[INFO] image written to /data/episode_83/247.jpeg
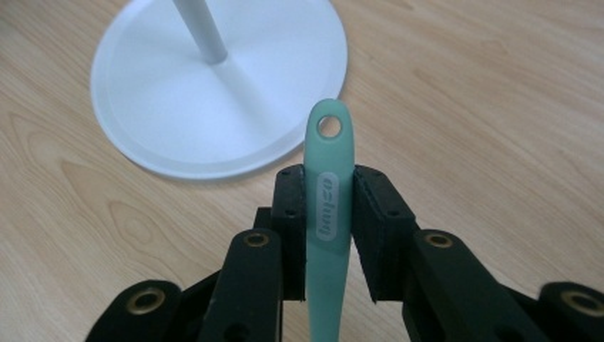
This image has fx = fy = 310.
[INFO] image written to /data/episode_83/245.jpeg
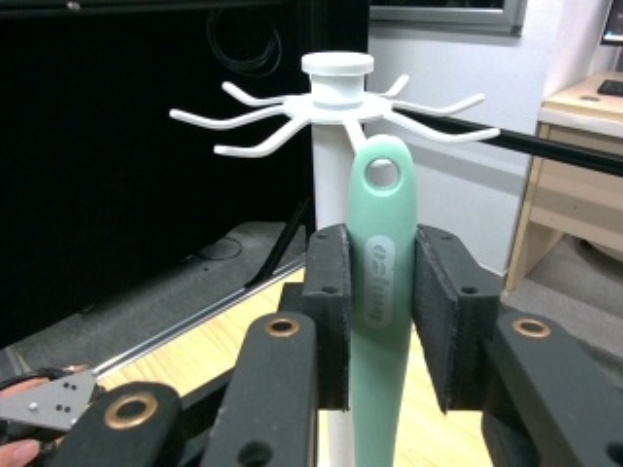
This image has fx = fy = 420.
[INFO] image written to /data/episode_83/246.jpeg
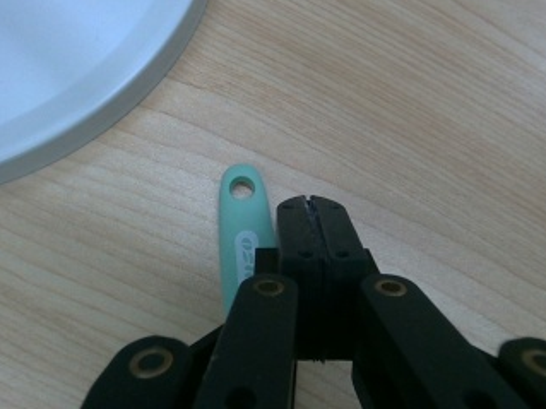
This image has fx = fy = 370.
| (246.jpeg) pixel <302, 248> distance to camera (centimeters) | 8.0 |
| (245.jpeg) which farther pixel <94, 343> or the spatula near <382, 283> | pixel <94, 343> |
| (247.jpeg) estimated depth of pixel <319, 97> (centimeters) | 23.4 |
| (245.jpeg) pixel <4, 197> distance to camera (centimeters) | 124.8 |
